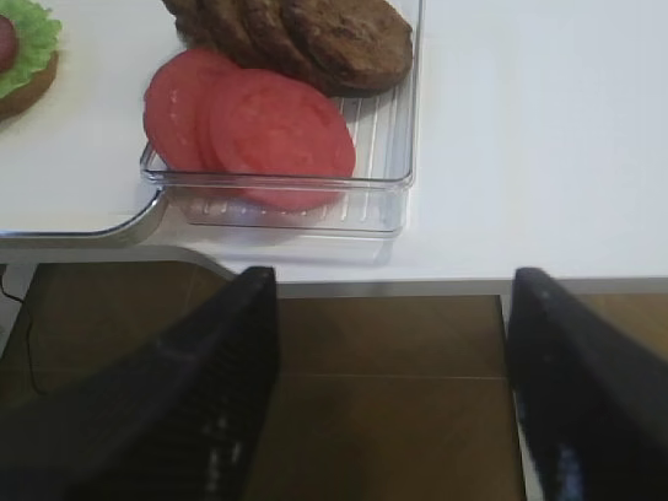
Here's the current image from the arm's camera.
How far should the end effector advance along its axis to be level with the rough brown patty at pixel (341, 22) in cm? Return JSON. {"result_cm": 27.7}
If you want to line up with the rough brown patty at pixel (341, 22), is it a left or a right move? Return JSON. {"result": "left"}
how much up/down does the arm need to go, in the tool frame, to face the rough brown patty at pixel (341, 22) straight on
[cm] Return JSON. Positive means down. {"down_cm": -2.6}
